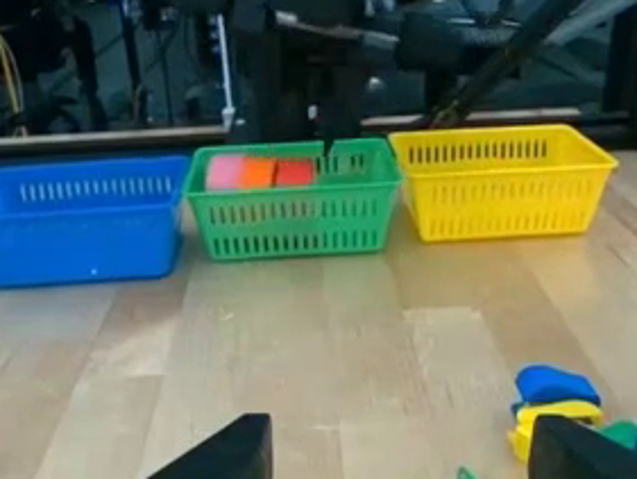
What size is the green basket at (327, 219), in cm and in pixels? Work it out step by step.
Physical span ≈ 13.8 cm
Edges: (191, 205), (395, 194)
Span in the image = √((395 − 191)² + (205 − 194)²) = 204 px
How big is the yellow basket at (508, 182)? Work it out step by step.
Physical span ≈ 14.2 cm
Edges: (407, 187), (606, 177)
Span in the image = √((606 − 407)² + (187 − 177)²) = 199 px
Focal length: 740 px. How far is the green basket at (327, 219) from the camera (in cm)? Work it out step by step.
Distance from the camera = focal length × physical span / span in the image = 740 × 13.8 / 204 = 50.1 cm
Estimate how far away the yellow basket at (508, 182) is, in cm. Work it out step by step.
Distance from the camera = focal length × physical span / span in the image = 740 × 14.2 / 199 = 52.8 cm
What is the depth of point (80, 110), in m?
3.04
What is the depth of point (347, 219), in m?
0.51
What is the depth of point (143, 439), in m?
0.35
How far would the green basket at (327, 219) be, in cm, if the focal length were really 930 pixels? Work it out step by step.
Distance from the camera = focal length × physical span / span in the image = 930 × 13.8 / 204 = 62.9 cm
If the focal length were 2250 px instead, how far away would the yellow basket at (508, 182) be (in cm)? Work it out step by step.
Distance from the camera = focal length × physical span / span in the image = 2250 × 14.2 / 199 = 160.6 cm
